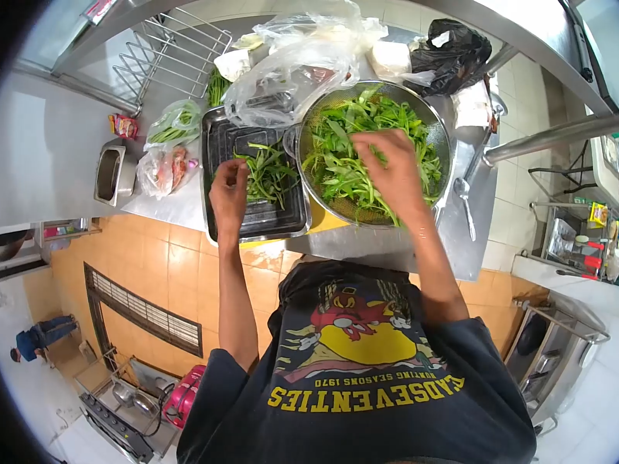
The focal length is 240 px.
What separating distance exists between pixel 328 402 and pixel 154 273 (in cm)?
192.7

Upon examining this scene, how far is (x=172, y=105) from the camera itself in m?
0.514

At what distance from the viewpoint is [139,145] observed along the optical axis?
23.05 inches

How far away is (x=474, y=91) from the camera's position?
407 mm

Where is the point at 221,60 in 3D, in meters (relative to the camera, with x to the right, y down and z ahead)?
(-0.247, -0.449, 0.479)

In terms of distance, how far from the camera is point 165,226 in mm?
1562

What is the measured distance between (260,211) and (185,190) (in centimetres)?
23.6

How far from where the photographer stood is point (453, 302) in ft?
1.004

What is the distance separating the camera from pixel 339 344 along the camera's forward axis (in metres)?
0.288

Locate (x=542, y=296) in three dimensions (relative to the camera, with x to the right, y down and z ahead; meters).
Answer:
(1.913, 0.556, 1.194)

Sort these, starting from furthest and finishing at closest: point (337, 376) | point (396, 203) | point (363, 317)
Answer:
1. point (363, 317)
2. point (396, 203)
3. point (337, 376)

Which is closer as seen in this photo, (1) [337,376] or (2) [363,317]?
(1) [337,376]

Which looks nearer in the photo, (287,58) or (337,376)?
(337,376)

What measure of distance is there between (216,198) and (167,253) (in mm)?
1510

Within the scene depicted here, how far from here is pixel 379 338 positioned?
0.294 m

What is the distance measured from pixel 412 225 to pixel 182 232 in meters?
1.715

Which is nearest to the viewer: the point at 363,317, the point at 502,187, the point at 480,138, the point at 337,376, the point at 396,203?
the point at 337,376

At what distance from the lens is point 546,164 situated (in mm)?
1173

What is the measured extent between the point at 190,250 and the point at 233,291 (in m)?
1.433

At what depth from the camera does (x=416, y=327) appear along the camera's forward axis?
1.083ft

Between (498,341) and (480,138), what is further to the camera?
(498,341)

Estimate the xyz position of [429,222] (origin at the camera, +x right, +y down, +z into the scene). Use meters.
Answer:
(0.164, -0.013, 0.297)

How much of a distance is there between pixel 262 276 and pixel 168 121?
1.141 m
